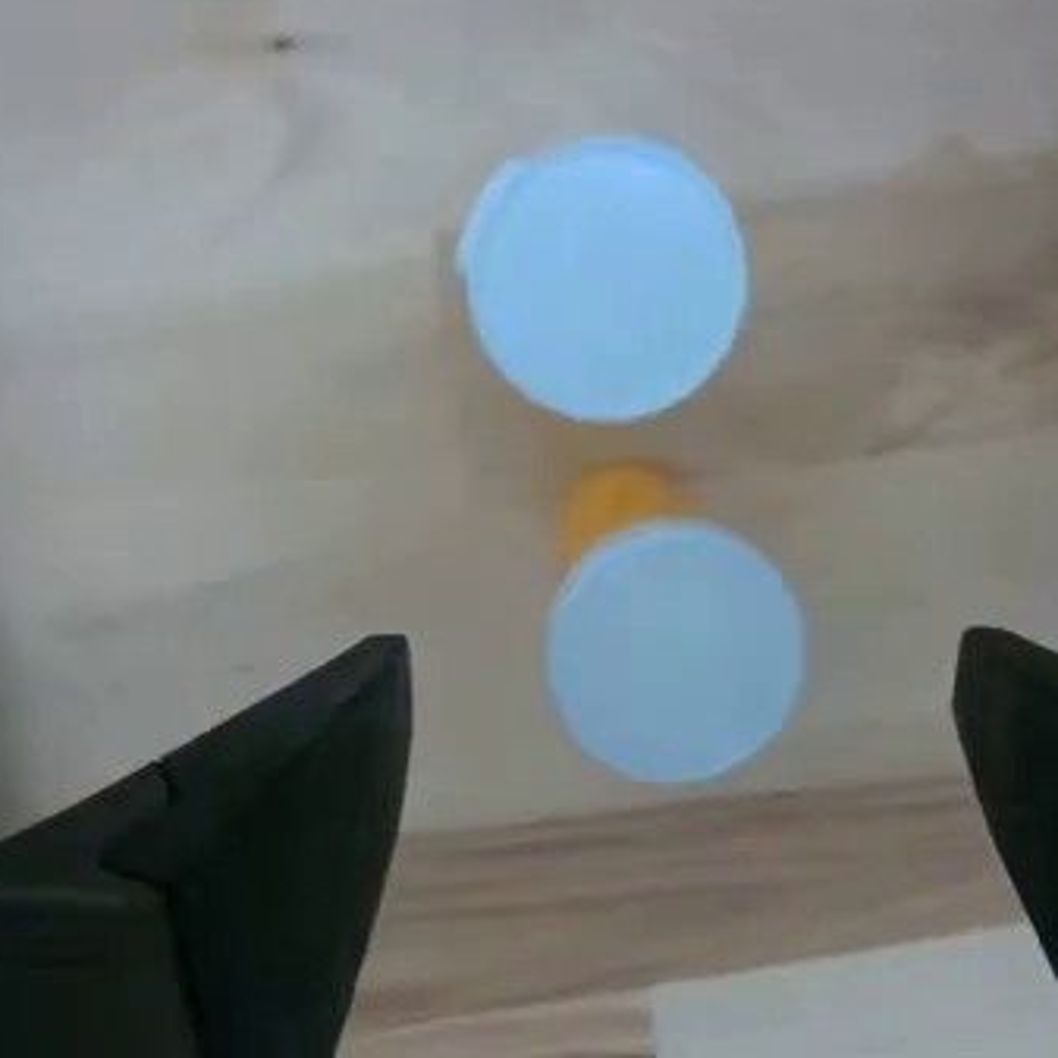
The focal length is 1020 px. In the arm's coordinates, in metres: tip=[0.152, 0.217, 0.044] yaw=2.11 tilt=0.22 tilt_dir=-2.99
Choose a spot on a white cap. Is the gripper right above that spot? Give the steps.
White cap: pixel (598, 255)
Spot straight below the gripper: (684, 680)
Gap right in the image ≈ -0.010 m
Gap up in the image ≈ 0.043 m
Image right, in the arm's axes = (cos(yaw), sin(yaw)) = (cos(2.11), sin(2.11)) = (-0.513, 0.858)
Image up, in the arm's axes = (-sin(yaw), cos(yaw)) = (-0.858, -0.513)
Move = gap right × image right + gap up × image up = -0.010 × (-0.513, 0.858) + 0.043 × (-0.858, -0.513) = (-0.032, -0.031) m
Target = tip + move = (0.152, 0.217) + (-0.032, -0.031) = (0.120, 0.186) m
Distance to move = √((-0.032)² + (-0.031)²) = 0.045 m
Lined up (within 0.02 m)? 0.045 ≥ 0.02, so no
